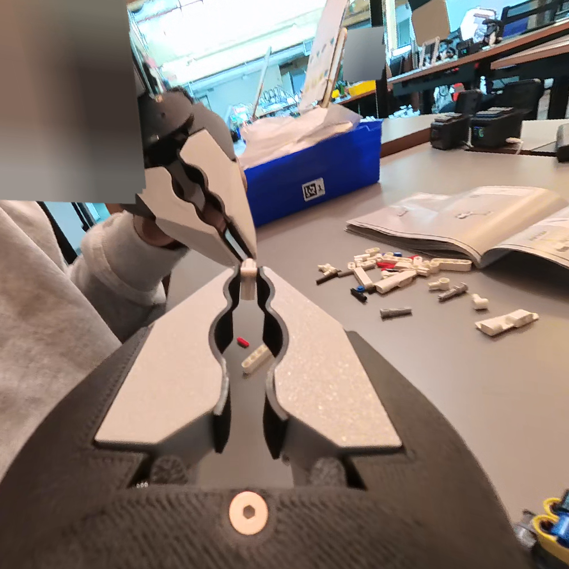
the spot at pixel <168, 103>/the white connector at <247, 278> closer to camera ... The white connector at <247, 278>
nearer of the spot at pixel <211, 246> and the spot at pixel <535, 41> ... The spot at pixel <211, 246>
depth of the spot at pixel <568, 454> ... 16.0 cm
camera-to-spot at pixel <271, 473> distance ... 17.8 cm
